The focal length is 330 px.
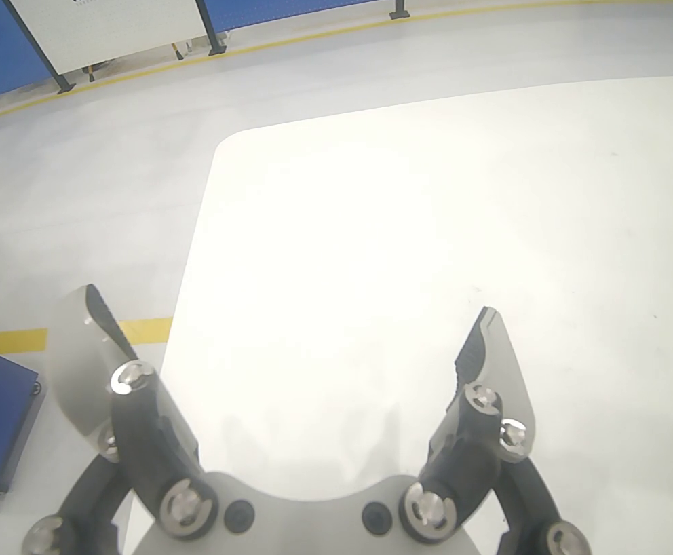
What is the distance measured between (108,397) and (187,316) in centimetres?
26.1

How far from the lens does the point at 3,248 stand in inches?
56.59

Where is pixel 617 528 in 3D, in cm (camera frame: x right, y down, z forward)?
(18.0, 15.9, 19.5)

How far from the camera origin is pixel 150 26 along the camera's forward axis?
2.372 m

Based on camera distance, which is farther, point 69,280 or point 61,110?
point 61,110

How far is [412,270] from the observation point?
0.330 metres

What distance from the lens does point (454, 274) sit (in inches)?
12.70

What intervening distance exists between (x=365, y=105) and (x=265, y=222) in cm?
168.1

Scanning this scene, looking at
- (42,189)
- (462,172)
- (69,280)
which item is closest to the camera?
(462,172)

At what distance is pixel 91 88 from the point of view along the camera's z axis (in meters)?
2.551

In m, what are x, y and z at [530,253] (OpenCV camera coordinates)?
(0.190, -0.023, 0.330)

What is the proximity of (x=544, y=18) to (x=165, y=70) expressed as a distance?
281.2cm

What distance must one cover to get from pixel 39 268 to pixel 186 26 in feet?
7.236

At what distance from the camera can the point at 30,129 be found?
88.20 inches

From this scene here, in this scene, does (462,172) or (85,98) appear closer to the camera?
(462,172)

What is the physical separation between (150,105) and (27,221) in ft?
3.782

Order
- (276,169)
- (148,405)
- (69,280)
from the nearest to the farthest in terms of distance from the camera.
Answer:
(148,405) → (276,169) → (69,280)

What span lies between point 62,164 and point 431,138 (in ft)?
7.722

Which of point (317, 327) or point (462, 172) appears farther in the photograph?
point (462, 172)

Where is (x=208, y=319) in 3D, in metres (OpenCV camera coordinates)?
(-0.128, 0.042, 0.315)

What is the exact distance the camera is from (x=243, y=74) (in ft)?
7.451

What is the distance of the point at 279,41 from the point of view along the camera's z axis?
8.390 ft

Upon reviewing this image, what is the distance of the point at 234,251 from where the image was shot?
36.9 cm
